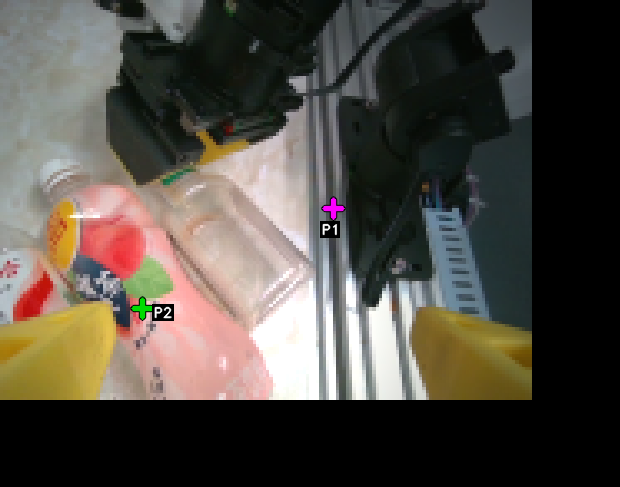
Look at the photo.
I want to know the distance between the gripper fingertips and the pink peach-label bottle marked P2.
109 mm.
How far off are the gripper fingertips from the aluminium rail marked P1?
221 mm.
